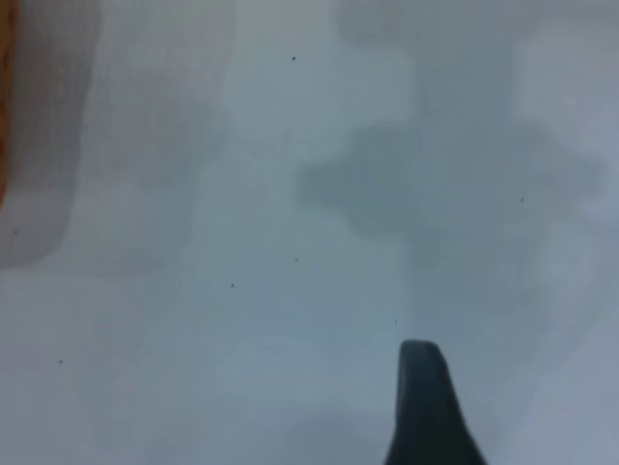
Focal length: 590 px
The camera is separated from the point at [80, 28] by 28.8cm.
The depth of the point at [591, 240] is 31.6cm.
The nearer to the camera, of the point at [473, 52] and the point at [160, 387], is the point at [473, 52].
Measured from the camera, the point at [522, 218] is 31.3cm away.
